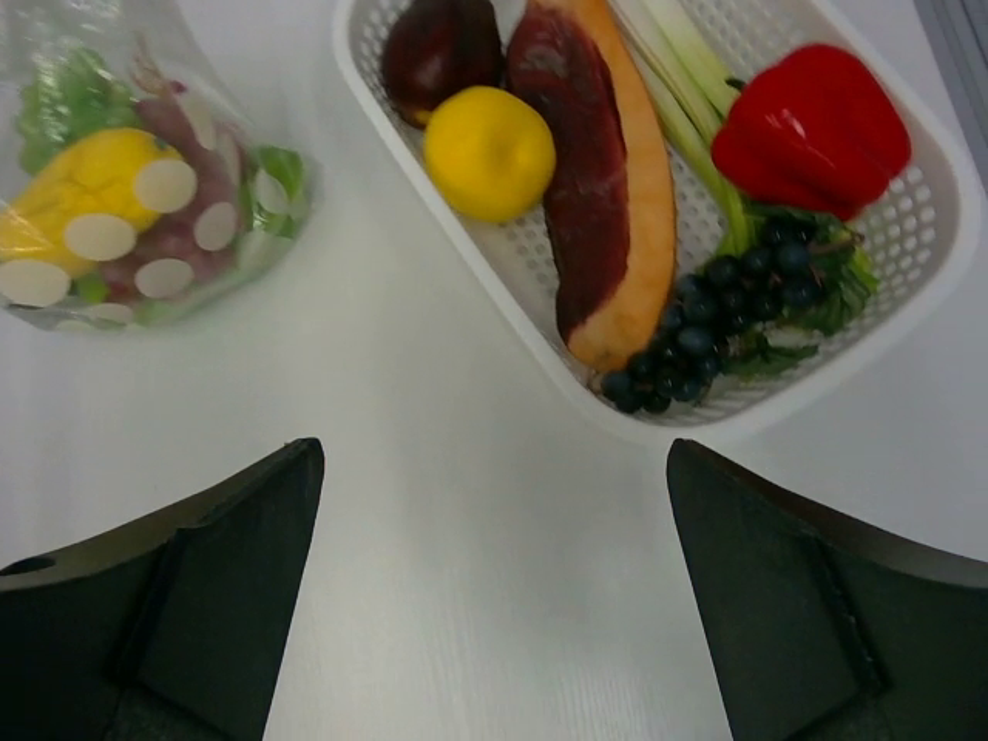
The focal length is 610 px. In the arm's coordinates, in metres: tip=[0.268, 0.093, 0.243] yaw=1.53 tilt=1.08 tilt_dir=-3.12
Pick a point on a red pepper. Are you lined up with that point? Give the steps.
Red pepper: pixel (814, 138)
Going straight down, the gripper lands at: (543, 485)
Offset right in the picture ≈ 0.144 m
Offset up in the picture ≈ 0.165 m
Picture right, in the arm's axes = (cos(yaw), sin(yaw)) = (cos(1.53), sin(1.53)) = (0.041, 0.999)
Picture up, in the arm's axes = (-sin(yaw), cos(yaw)) = (-0.999, 0.041)
Move = offset right × picture right + offset up × picture up = 0.144 × (0.041, 0.999) + 0.165 × (-0.999, 0.041) = (-0.159, 0.151) m
Target = tip + move = (0.268, 0.093) + (-0.159, 0.151) = (0.109, 0.244) m
Length of the move = √((-0.159)² + 0.151²) = 0.219 m
Lined up (within 0.02 m)? 0.219 ≥ 0.02, so no
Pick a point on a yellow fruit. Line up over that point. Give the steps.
Yellow fruit: pixel (488, 147)
Going straight down, the gripper lands at: (543, 485)
Offset right in the picture ≈ -0.021 m
Offset up in the picture ≈ 0.180 m
Picture right, in the arm's axes = (cos(yaw), sin(yaw)) = (cos(1.53), sin(1.53)) = (0.041, 0.999)
Picture up, in the arm's axes = (-sin(yaw), cos(yaw)) = (-0.999, 0.041)
Move = offset right × picture right + offset up × picture up = -0.021 × (0.041, 0.999) + 0.180 × (-0.999, 0.041) = (-0.181, -0.014) m
Target = tip + move = (0.268, 0.093) + (-0.181, -0.014) = (0.087, 0.079) m
Length of the move = √((-0.181)² + (-0.014)²) = 0.182 m
Already lined up (within 0.02 m)? 0.182 ≥ 0.02, so no
